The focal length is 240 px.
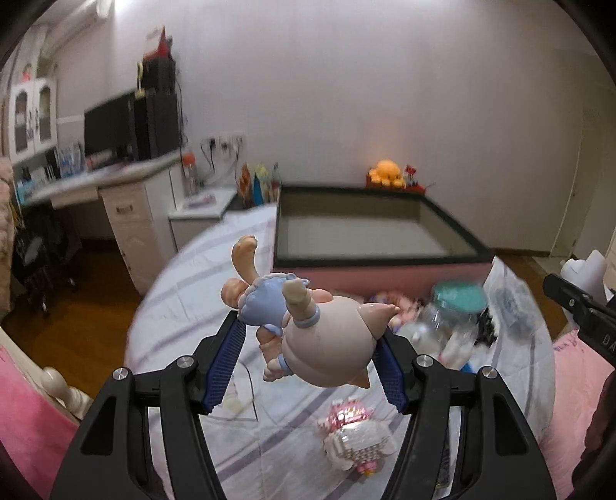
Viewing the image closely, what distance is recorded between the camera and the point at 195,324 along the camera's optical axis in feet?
0.684

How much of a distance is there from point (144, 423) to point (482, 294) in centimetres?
30.8

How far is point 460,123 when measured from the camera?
3.782 ft

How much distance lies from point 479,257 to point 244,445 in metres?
0.308

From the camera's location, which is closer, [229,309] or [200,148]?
[229,309]

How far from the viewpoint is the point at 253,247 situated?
10.6cm

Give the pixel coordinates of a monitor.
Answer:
(111, 131)

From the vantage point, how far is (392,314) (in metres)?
0.088

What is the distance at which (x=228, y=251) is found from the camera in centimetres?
32.3

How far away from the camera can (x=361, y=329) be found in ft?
0.284

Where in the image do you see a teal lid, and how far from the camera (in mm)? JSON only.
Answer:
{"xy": [454, 307], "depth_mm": 207}

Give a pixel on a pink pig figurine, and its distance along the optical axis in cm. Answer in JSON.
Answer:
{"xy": [327, 342], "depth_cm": 8.3}

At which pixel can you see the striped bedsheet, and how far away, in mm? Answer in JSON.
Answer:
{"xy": [184, 299], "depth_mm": 235}

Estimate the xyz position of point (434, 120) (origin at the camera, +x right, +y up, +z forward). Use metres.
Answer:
(0.840, 0.847, 1.164)

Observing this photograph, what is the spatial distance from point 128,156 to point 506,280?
168.1 centimetres

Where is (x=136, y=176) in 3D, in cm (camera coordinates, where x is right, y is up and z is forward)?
(-72.3, 33.4, 81.0)

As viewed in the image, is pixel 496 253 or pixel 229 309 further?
pixel 496 253

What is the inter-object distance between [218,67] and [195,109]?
0.291 meters

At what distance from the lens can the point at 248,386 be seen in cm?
16.1

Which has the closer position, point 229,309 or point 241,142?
point 229,309

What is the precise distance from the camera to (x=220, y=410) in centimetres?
14.0
